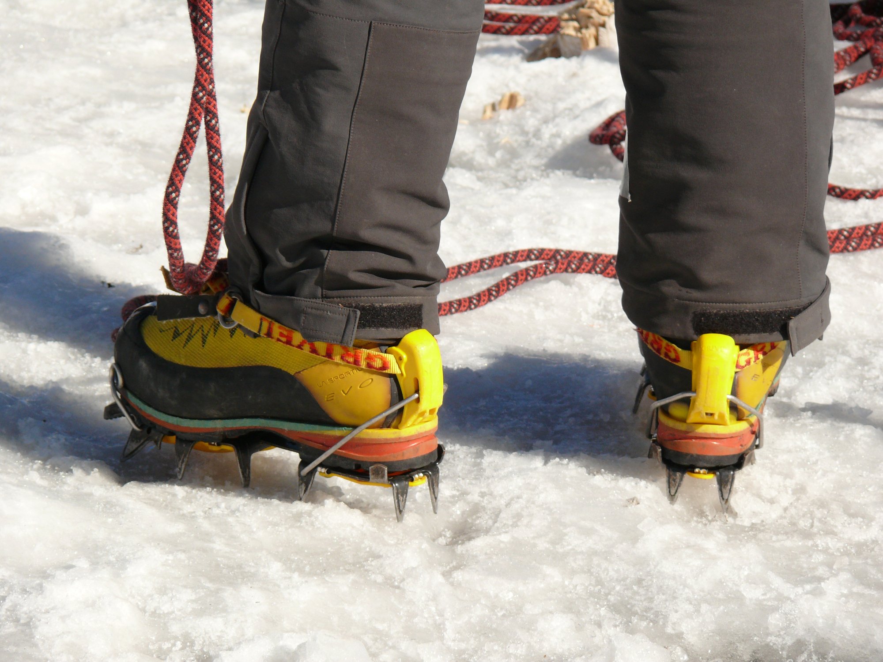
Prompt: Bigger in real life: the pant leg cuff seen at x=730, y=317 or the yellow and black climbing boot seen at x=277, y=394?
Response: The yellow and black climbing boot

